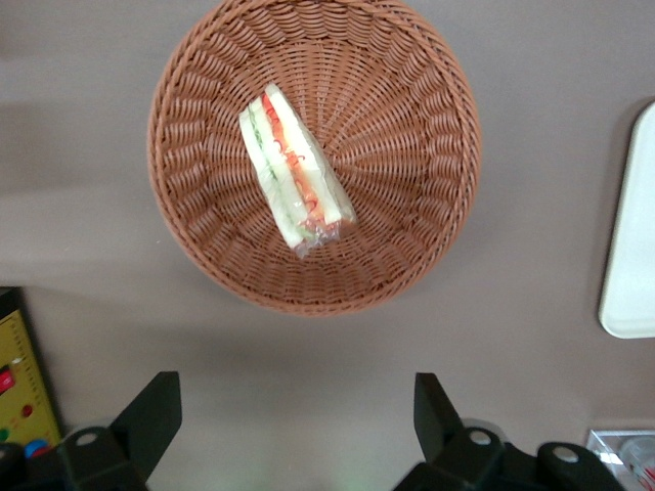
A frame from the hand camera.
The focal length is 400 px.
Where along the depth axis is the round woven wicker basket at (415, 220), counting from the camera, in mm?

400 mm

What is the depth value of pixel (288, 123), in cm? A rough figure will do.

32 cm

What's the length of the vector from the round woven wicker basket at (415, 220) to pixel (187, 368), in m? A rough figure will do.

0.33 m

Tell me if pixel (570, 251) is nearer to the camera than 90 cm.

yep

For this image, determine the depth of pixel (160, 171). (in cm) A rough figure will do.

35 cm

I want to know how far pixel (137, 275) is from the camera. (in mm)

447 mm

